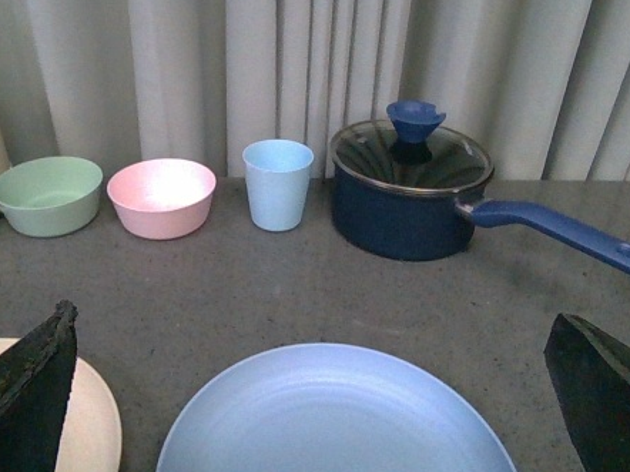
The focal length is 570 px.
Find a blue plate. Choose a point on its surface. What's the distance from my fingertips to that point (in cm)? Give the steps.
Where the fingertips would meet: pixel (305, 330), depth ≈ 10.0 cm
Blue plate: pixel (339, 444), depth ≈ 38.7 cm
Ahead = object depth − fingertip depth = 38.7 − 10.0 = 28.7 cm
Right of the fingertips ≈ 4.6 cm
Down from the fingertips ≈ 14.3 cm
Straight-line distance = √(ahead² + right² + down²) = √(28.7² + 4.6² + 14.3²) = 32.4 cm
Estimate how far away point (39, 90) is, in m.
0.689
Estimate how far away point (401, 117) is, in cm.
56.9
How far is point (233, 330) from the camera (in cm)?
48.9
